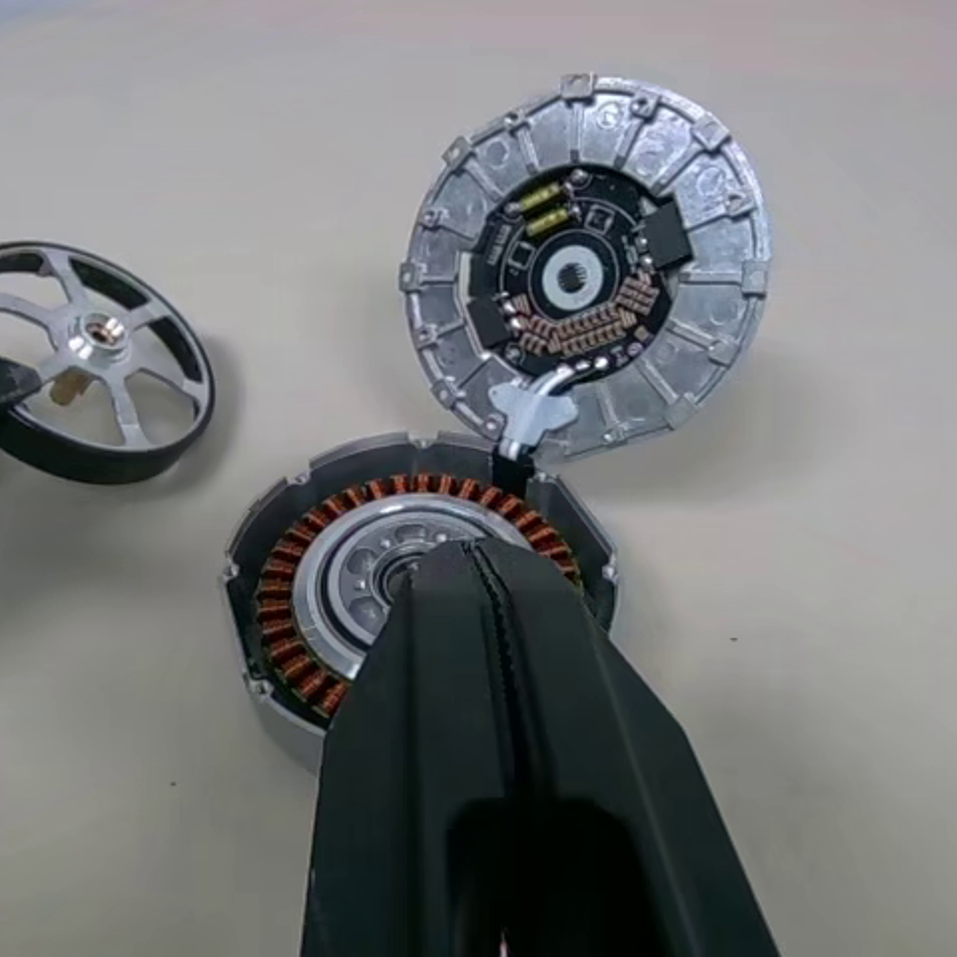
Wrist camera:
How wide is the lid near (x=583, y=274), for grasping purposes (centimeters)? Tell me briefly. I'd put it at 9.0 cm.
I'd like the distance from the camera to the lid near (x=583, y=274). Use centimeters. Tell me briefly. Depth: 19.5 cm.
